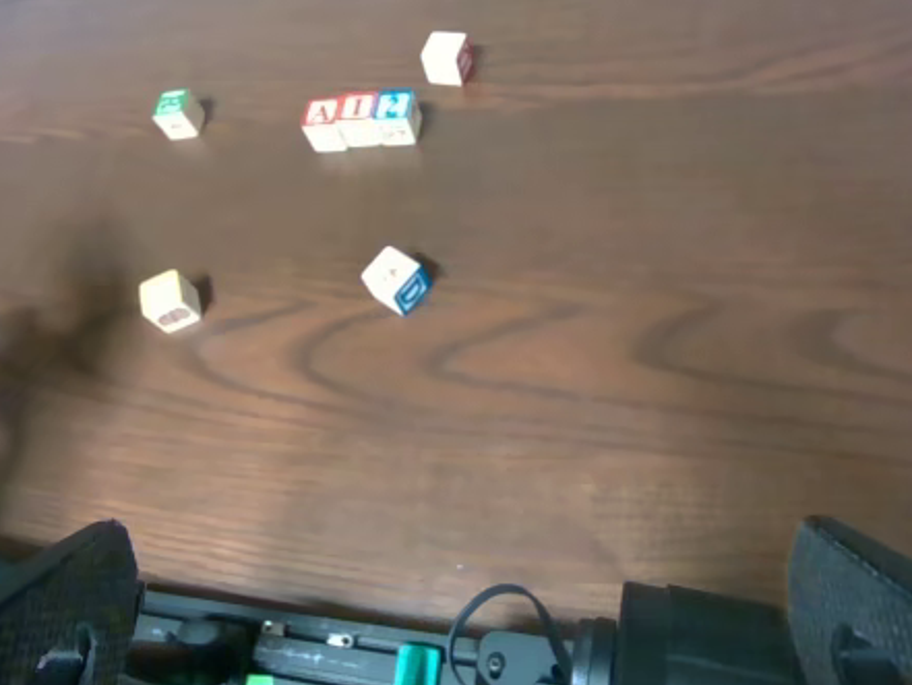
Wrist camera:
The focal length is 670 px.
Query: Tell me whether the cube at 396,276 sits left of the fingers.
Result: yes
Query: Depth estimate for the cube at 396,276, please. Use centimeters. Tell me briefly.
Result: The depth is 45.3 centimetres.
